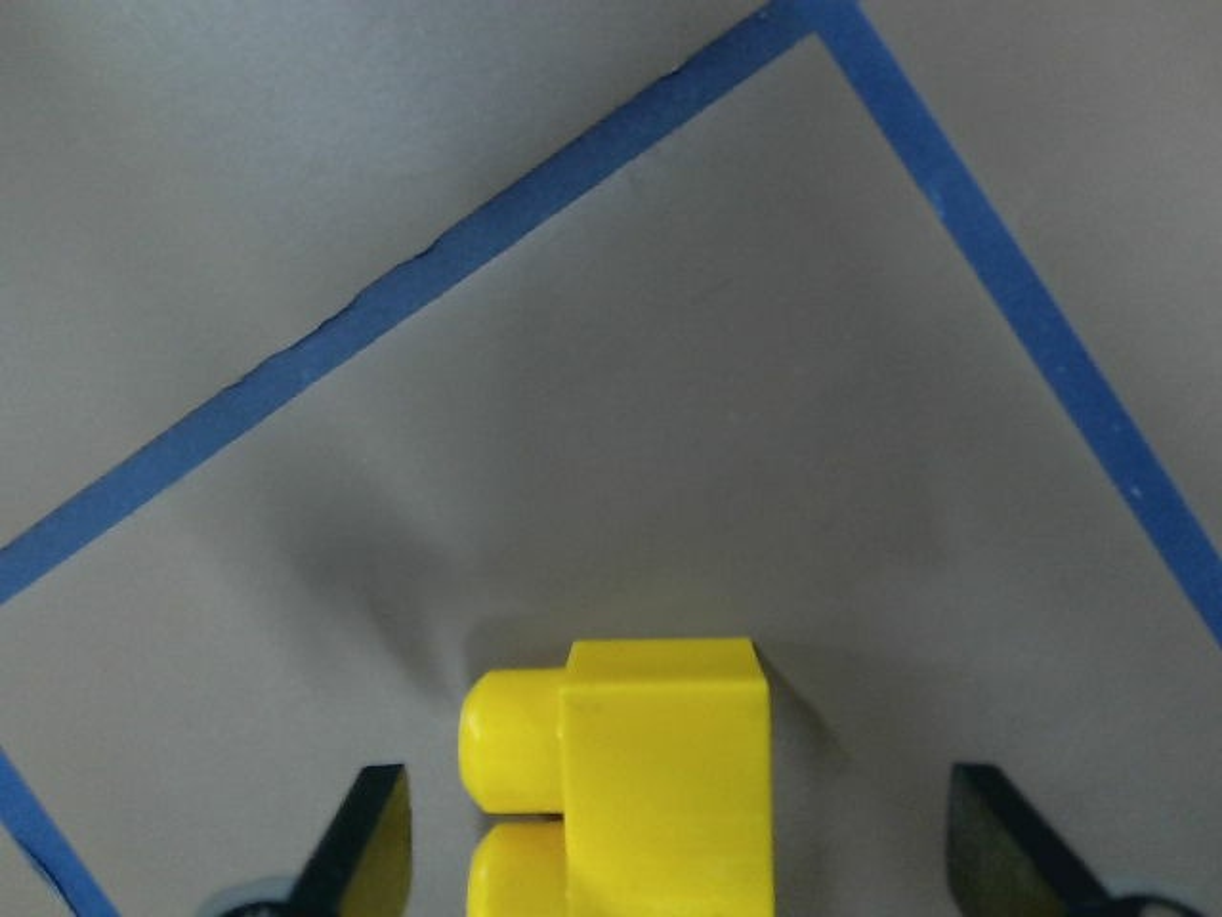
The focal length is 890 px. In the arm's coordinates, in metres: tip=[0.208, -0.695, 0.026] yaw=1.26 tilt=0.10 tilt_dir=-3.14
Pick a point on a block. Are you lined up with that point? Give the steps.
Block: at (640, 767)
Where the gripper would land: (684, 779)
Offset right in the image ≈ -0.008 m
Offset up in the image ≈ 0.004 m
Image right, in the arm's axes = (cos(yaw), sin(yaw)) = (cos(1.26), sin(1.26)) = (0.306, 0.952)
Image up, in the arm's axes = (-sin(yaw), cos(yaw)) = (-0.952, 0.306)
Move = offset right * image right + offset up * image up = -0.008 * (0.306, 0.952) + 0.004 * (-0.952, 0.306) = (-0.006, -0.006) m
Target = tip + move = (0.208, -0.695) + (-0.006, -0.006) = (0.202, -0.701) m
Distance to move = sqrt((-0.006)^2 + (-0.006)^2) = 0.008 m
Lined up (within 0.02 m)? 0.008 < 0.02, so yes
